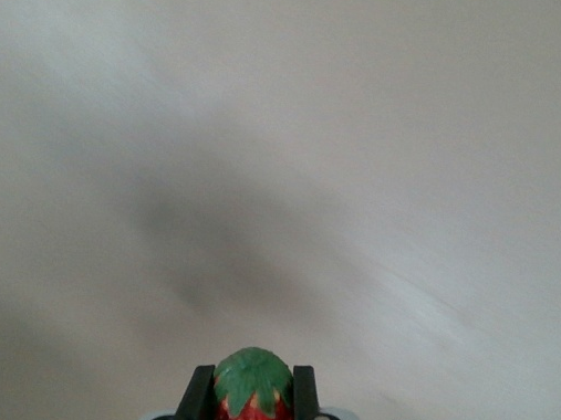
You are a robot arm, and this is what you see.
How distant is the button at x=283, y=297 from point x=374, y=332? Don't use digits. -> Button not visible.
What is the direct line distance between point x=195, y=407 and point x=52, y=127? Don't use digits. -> Twenty-three centimetres.
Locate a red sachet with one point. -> No red sachet visible.
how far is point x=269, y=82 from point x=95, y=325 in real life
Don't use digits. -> Nineteen centimetres.
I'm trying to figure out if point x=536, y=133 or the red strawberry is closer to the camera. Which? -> The red strawberry.
